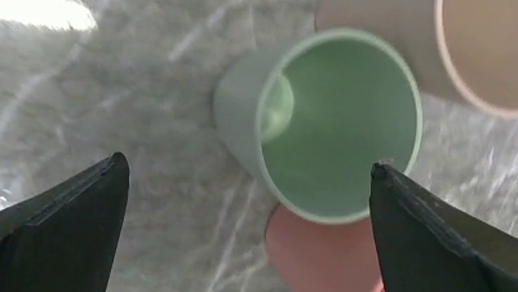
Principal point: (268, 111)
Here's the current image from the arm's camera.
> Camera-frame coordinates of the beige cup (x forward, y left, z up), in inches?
(10.2, -4.4, 2.2)
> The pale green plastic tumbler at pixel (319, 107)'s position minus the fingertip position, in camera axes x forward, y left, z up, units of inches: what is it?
(5.4, -1.4, 0.8)
